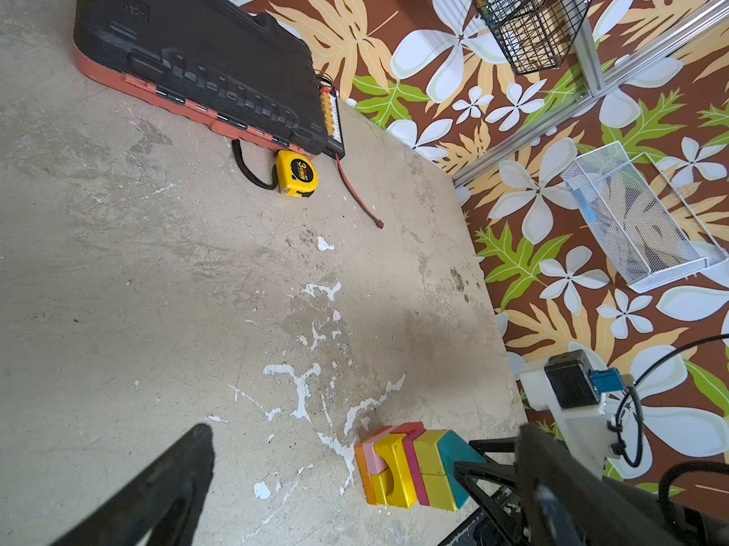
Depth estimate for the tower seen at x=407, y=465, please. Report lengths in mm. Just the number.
321
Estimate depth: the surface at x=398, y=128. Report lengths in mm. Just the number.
758
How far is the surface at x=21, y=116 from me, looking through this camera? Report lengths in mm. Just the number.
244
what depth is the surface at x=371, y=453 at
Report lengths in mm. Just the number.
338
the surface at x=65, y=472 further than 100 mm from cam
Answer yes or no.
Yes
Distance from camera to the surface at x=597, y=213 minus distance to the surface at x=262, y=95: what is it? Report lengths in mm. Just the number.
305
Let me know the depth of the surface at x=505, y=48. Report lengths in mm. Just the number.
507
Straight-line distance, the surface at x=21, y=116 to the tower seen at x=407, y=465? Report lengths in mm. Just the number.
448
